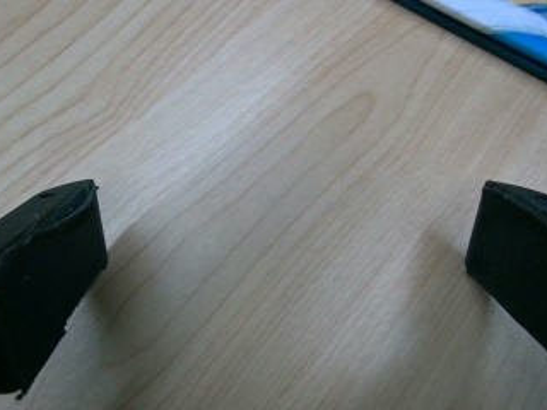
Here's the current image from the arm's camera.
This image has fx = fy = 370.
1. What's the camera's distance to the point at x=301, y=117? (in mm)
Somewhere near 112 mm.
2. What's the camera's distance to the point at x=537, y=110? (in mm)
Somewhere near 117 mm.
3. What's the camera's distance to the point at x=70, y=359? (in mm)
Somewhere near 84 mm.
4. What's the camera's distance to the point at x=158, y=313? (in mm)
Somewhere near 89 mm.
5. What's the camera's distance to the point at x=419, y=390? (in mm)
Somewhere near 85 mm.
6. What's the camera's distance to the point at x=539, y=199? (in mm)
Somewhere near 75 mm.
